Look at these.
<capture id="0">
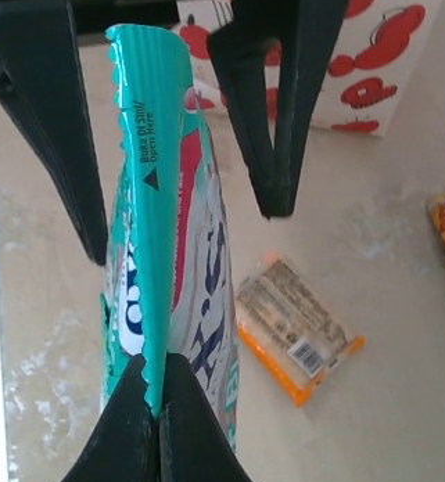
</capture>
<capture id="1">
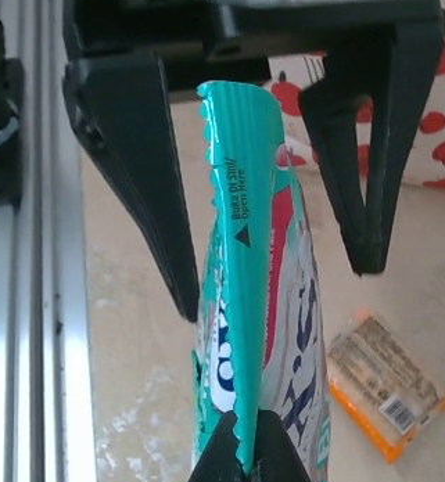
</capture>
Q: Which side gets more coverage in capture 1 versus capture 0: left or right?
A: left
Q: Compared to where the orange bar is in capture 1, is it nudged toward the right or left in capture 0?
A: left
